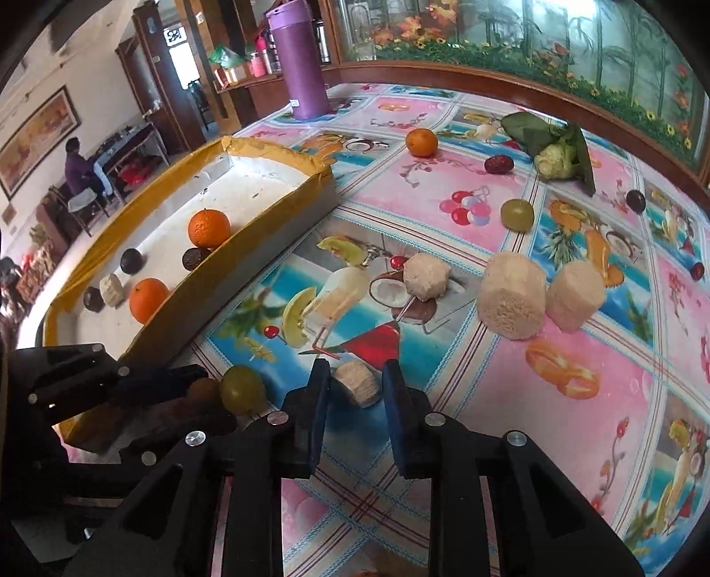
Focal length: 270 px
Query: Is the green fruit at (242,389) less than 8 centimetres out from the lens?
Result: no
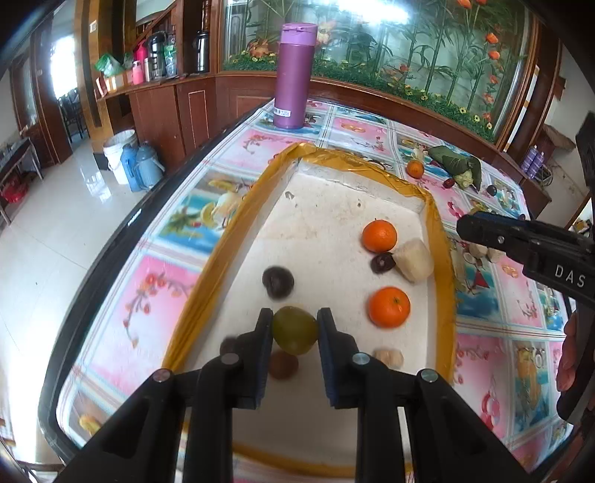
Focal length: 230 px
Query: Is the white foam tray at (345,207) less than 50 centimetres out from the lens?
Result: yes
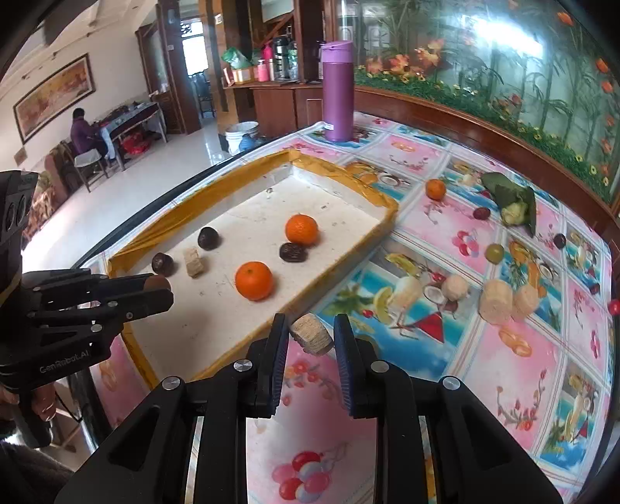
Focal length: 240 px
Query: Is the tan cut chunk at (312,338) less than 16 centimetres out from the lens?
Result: yes
